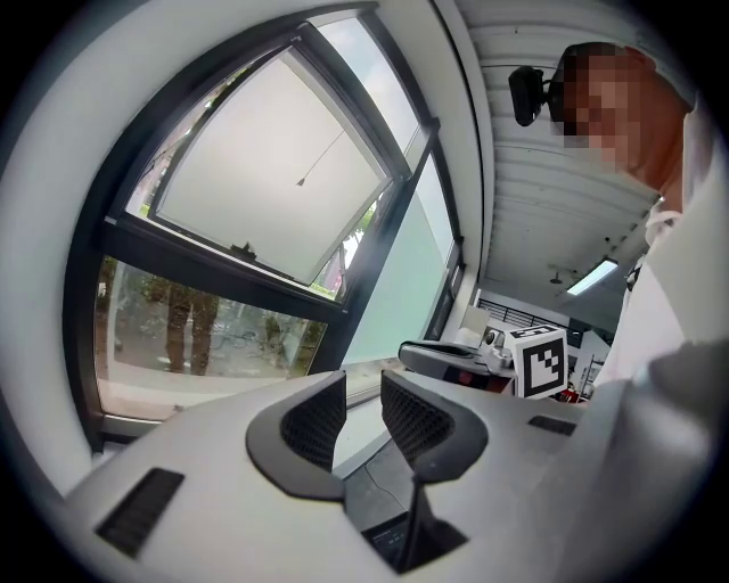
Q1. How much further from the lens than point (489, 200) is point (478, 326)? In cm, please. No need to be exact. Tell me briefly.
A1. About 107 centimeters further away.

Q2. What distance is point (306, 317) from the camera at? In cm, please. No need to be exact. Tell me briefly.
A2. Roughly 63 centimeters from the viewpoint.

Q3. Where along the depth axis is point (326, 399), counting from the camera? In cm, please. No need to be exact. Tell me briefly.
A3. Maybe 9 centimeters.

Q4. Can you tell me which is farther away, point (464, 257) or point (209, 271)? Answer in a sentence.
A4. I think point (464, 257).

Q5. distance from camera to point (293, 161)? In cm, please. No need to be exact. Tell me briefly.
A5. Roughly 59 centimeters from the viewpoint.

Q6. How far does point (293, 161) sit from point (464, 257)? In cm, please. No need to be exact. Tell me briefly.
A6. About 313 centimeters, straight-line.

